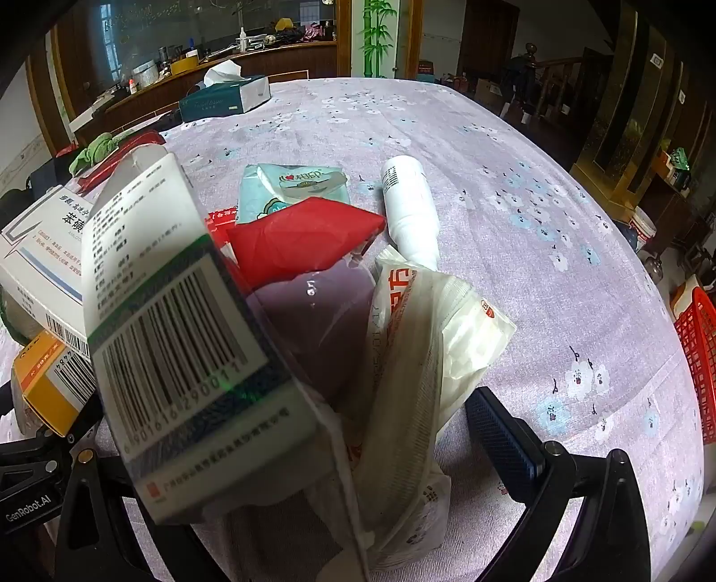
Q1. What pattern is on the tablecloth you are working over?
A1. Small white and blue flowers

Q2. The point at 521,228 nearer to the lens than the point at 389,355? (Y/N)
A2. N

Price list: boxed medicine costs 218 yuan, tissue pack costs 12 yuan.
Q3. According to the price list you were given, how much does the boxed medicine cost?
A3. 218 yuan

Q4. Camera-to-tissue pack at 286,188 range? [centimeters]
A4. Approx. 12.0 cm

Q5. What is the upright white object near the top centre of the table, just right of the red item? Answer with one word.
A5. Bottle

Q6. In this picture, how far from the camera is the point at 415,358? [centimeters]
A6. Approx. 7.6 cm

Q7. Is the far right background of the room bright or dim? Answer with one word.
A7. Dim

